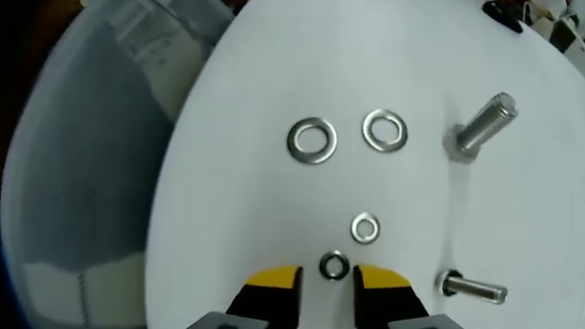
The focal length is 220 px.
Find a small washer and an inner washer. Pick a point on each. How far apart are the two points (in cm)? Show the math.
Small washer: pixel (307, 157), depth ≈ 14.8 cm
Inner washer: pixel (368, 218), depth ≈ 13.5 cm
Gap in the image plane ≈ 5.7 cm
Depth gap = 14.8 - 13.5 = 1.3 cm
Total distance = √(gap in the image plane² + depth gap²) = √(5.7² + 1.3²) = 5.8 cm
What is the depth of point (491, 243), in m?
0.123
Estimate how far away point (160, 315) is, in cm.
11.1
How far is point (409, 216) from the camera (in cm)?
13.4
